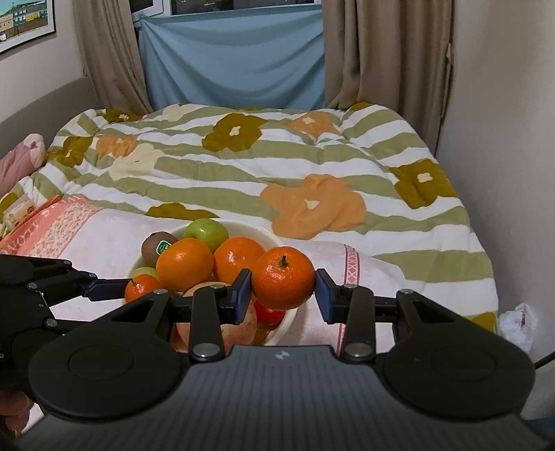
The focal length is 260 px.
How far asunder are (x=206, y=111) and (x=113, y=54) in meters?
0.822

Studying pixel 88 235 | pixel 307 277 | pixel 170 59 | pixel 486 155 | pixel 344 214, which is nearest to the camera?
pixel 307 277

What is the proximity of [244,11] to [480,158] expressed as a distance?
1.356 meters

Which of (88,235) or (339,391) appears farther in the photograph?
(88,235)

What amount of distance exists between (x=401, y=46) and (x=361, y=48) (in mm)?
234

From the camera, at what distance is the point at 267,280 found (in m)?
0.127

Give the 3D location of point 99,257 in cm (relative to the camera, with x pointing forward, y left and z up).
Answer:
(32.0, 27.5, -6.7)

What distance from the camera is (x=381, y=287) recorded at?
0.270 meters

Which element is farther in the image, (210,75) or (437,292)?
(210,75)

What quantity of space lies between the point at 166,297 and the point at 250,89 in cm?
150.5

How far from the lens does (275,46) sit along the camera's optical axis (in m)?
1.208

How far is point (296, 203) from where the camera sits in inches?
26.64

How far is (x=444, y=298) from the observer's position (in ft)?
1.384

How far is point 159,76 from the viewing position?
1378mm

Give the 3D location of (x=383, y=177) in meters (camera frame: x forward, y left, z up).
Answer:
(0.707, -0.298, 0.104)

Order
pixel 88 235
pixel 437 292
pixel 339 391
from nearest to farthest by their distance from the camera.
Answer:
pixel 339 391
pixel 88 235
pixel 437 292

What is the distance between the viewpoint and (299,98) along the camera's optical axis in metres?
1.382

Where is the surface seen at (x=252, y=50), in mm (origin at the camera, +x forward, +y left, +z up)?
(1234, 157, 910)

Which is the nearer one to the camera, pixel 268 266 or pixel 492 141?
pixel 268 266

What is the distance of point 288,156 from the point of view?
794 millimetres

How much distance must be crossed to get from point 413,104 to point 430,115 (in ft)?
0.343

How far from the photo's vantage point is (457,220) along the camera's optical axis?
0.522 m

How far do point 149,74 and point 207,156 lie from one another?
104.6cm
